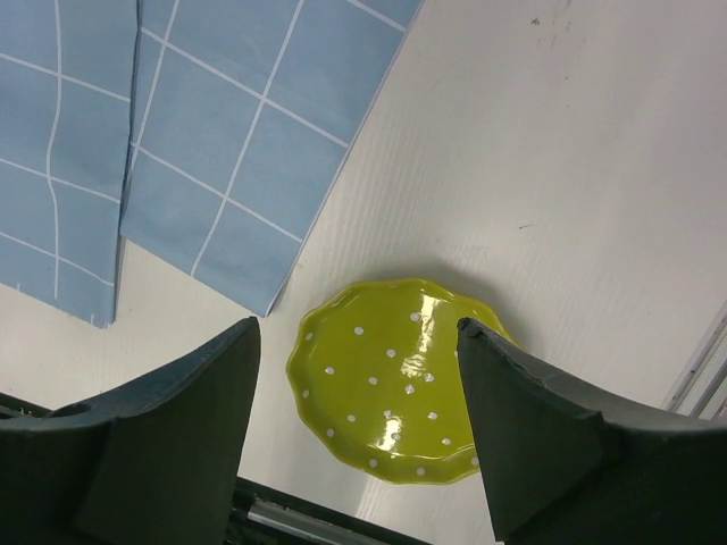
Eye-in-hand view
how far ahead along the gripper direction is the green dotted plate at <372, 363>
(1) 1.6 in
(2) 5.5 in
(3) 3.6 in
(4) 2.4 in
3
